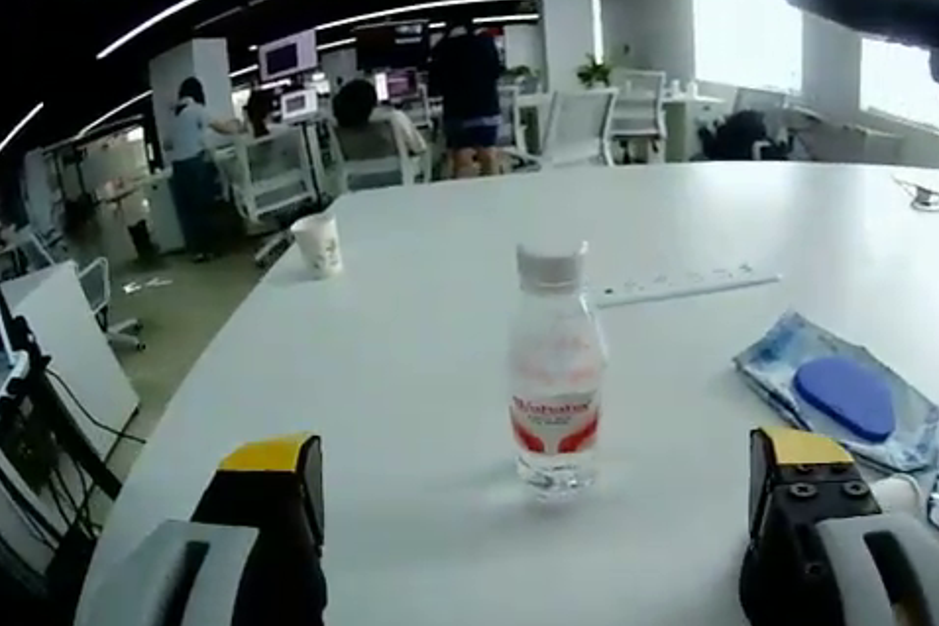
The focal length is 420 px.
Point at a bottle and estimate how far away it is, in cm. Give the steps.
Position in the image: (554, 332)
Endpoints: (509, 369), (604, 369)
Size in pixels = 604 - 509 = 95 px
Actual size: about 4.5 cm
Distance = focal length * actual size / size in pixels = 420 * 4.5 / 95 = 19.9 cm
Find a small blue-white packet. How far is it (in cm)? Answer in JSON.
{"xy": [794, 342], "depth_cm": 33.4}
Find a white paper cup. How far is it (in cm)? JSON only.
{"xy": [315, 234], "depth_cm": 53.6}
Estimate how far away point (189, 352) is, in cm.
165.7
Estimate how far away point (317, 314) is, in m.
0.47
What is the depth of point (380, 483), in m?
0.26
